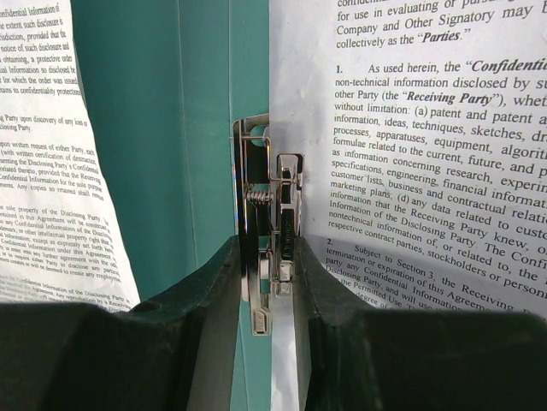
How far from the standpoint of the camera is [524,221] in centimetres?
9.3

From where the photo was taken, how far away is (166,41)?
13.0 centimetres

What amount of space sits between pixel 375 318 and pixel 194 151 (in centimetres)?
12.9

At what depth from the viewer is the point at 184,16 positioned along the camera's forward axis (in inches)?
4.93

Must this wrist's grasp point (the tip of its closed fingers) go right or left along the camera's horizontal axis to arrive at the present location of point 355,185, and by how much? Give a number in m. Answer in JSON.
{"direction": "right", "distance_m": 0.034}

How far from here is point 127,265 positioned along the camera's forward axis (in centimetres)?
17.0

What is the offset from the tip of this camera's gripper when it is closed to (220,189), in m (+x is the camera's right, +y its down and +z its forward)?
(-0.021, -0.025, 0.001)

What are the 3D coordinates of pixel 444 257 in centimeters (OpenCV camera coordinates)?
(5.5, 1.8, 11.2)

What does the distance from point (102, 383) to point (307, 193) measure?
4.28 inches

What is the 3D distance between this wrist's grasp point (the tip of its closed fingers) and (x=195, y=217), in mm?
38

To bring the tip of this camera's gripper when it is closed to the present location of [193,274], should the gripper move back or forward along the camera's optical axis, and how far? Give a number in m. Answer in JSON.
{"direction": "back", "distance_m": 0.050}

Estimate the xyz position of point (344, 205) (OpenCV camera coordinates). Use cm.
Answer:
(2.6, 0.1, 13.4)

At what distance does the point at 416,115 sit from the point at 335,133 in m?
0.031

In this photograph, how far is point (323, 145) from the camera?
13.1cm

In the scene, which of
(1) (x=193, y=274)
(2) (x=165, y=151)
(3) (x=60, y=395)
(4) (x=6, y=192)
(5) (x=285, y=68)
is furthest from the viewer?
(4) (x=6, y=192)

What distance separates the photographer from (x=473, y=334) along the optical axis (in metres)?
0.032

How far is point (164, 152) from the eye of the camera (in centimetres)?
14.9

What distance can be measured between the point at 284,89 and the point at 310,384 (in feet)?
0.335

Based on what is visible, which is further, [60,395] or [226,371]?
[226,371]

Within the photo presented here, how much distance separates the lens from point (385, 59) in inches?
4.28

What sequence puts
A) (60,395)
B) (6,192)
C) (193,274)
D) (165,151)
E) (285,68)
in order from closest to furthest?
(60,395) < (193,274) < (285,68) < (165,151) < (6,192)

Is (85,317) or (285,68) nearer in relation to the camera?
(85,317)

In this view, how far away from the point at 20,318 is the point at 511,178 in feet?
0.360

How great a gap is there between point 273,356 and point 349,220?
0.087 metres

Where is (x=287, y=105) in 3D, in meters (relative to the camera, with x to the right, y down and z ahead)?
(0.003, -0.038, 0.131)

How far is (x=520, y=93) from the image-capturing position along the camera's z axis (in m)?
0.087

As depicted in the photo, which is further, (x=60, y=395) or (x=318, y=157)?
(x=318, y=157)
